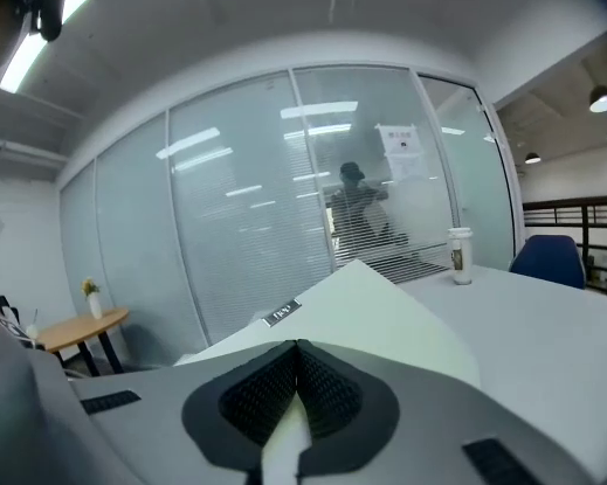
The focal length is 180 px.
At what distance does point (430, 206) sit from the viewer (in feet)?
3.763

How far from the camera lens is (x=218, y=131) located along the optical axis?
3.556ft

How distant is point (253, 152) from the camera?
1.102m

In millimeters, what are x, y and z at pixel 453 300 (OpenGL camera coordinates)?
(450, -170, -425)

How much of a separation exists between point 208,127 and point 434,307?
5.323 feet

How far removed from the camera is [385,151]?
1.113m

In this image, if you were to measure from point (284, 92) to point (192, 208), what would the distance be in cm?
107.4

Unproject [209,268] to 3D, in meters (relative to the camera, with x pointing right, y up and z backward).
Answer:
(-0.660, -0.179, -1.148)

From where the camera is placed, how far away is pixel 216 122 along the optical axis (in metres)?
1.079

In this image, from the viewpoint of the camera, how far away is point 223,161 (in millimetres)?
1100

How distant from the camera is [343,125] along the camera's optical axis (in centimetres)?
109.9

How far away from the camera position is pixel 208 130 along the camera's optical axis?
108.1 centimetres

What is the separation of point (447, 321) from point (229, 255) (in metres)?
1.178

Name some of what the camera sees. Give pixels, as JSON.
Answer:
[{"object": "round wooden side table", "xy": [83, 330]}]

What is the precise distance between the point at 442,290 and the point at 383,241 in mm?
672
